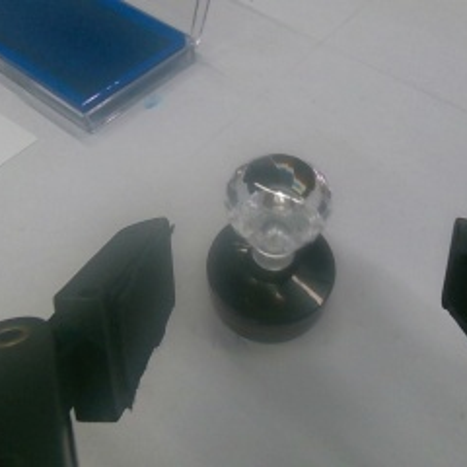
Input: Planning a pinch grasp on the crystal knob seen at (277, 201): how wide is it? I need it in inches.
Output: ~1.3 in
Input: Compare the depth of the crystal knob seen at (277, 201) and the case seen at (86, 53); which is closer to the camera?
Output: the crystal knob
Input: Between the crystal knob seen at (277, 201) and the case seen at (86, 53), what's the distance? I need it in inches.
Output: ~7.3 in
